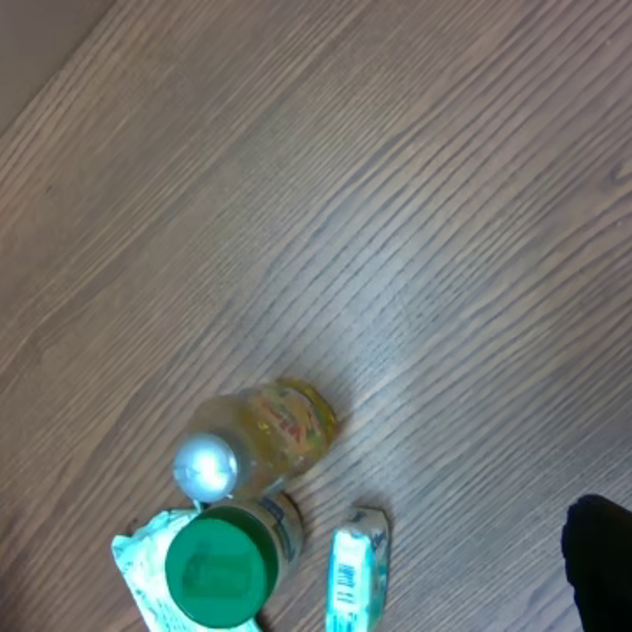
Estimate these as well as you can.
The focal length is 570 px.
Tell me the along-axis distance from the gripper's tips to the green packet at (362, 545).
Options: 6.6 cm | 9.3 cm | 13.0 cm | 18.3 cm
18.3 cm
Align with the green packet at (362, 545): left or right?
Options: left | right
right
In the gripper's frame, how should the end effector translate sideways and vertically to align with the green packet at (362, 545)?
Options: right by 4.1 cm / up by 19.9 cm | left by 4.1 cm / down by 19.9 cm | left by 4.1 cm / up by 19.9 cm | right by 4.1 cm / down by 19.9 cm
right by 4.1 cm / down by 19.9 cm
